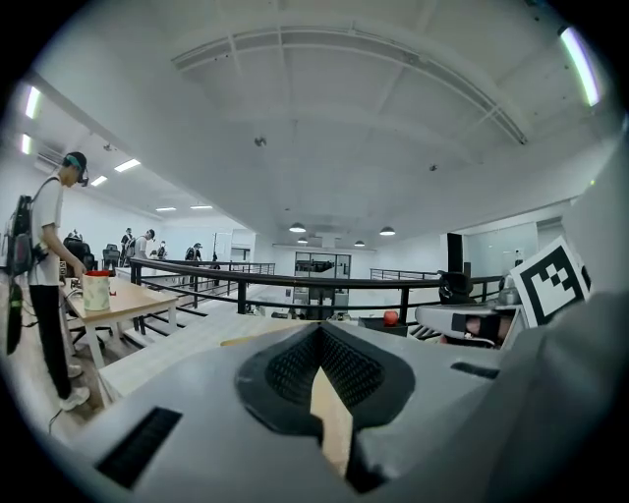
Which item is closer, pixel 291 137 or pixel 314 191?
pixel 291 137

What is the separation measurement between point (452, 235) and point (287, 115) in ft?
21.102

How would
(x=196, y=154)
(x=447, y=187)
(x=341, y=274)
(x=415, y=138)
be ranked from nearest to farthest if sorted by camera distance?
1. (x=196, y=154)
2. (x=415, y=138)
3. (x=447, y=187)
4. (x=341, y=274)

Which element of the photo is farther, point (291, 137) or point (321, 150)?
point (321, 150)

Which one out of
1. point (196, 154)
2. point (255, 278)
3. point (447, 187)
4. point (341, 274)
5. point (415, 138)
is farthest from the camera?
point (341, 274)

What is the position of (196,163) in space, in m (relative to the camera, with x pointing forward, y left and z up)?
(1.964, 2.124, 1.498)

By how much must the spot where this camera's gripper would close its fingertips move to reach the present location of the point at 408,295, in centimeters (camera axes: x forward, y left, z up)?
(122.6, -90.6, -41.4)

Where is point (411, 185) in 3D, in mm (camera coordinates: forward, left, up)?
(3911, -2851, 1951)

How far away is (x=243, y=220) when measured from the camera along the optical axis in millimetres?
4236

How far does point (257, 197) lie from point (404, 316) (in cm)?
477.8

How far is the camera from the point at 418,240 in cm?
575.6

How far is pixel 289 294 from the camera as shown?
9.026 meters

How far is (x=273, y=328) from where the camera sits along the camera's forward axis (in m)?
0.743

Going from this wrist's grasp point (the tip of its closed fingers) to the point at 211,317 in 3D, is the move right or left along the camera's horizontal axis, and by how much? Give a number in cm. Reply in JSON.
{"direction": "left", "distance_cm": 64.3}

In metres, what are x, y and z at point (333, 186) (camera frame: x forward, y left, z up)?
(4.470, -0.503, 1.983)

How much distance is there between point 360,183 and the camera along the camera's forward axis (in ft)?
13.872

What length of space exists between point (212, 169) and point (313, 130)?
2.207 metres

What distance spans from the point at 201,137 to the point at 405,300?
3.855 meters

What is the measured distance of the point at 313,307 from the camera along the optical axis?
4.049 feet

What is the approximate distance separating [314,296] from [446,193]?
8.509 meters

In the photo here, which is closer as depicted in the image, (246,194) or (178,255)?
(246,194)

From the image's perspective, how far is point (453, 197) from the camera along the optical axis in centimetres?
362.5

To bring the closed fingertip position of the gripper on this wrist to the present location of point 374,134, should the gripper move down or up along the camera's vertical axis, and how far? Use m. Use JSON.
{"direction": "up", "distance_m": 2.504}

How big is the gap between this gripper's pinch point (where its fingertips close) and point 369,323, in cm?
85.9

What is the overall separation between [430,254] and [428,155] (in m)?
3.794

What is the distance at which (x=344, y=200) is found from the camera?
17.194 ft

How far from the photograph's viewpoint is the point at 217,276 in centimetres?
112.0
